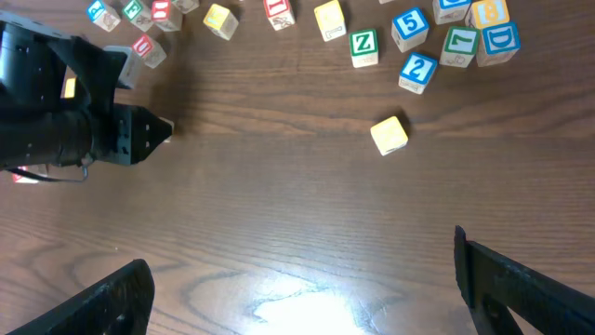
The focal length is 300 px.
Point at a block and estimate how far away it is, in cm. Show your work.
Pixel: (420, 66)
Opposite edges: (403, 66), (429, 79)
Size in the image = √((429 − 403)² + (79 − 66)²) = 29 px
Physical size ≈ 3.0 cm
Distance from the camera = focal length × physical size / size in the image = 300 × 3.0 / 29 = 31.0 cm
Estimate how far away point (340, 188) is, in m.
0.361
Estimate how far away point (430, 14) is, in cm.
35.7
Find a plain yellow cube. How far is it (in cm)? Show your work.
Pixel: (389, 135)
Opposite edges: (382, 121), (396, 149)
Size in the image = √((396 − 382)² + (149 − 121)²) = 31 px
Physical size ≈ 3.3 cm
Distance from the camera = focal length × physical size / size in the image = 300 × 3.3 / 31 = 31.9 cm
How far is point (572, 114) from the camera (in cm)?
30.8
